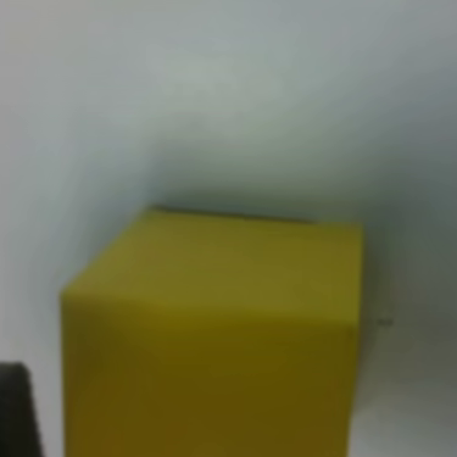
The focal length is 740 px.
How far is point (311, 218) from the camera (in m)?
0.13
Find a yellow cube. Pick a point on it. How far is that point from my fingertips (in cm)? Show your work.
Where the fingertips would meet: at (261, 388), depth ≈ 12.0 cm
Yellow cube: at (221, 350), depth ≈ 9.5 cm
Ahead = object depth - fingertip depth = 9.5 - 12.0 = -2.5 cm
Right of the fingertips ≈ -0.6 cm
Down from the fingertips ≈ -1.1 cm
Straight-line distance = √(ahead² + right² + down²) = √((-2.5)² + (-0.6)² + (-1.1)²) = 2.8 cm
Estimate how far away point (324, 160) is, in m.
0.12
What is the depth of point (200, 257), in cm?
11.1
